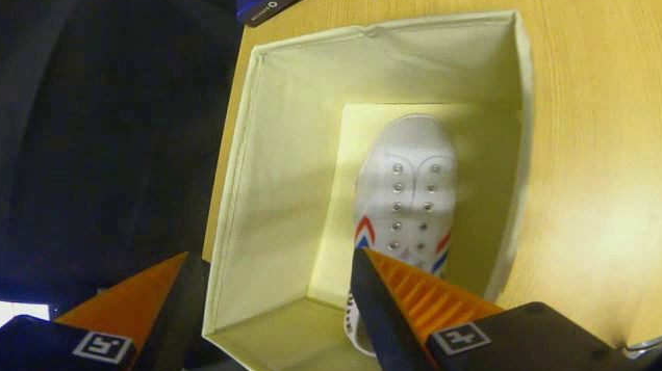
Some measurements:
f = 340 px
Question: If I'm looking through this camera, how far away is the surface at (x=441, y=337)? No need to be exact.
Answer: About 8 cm.

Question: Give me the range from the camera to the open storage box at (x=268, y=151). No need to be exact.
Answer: About 28 cm.

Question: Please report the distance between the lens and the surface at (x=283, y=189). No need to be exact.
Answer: About 31 cm.

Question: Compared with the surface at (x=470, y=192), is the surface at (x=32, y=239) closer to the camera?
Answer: No.

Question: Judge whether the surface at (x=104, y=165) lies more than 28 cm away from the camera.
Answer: Yes.

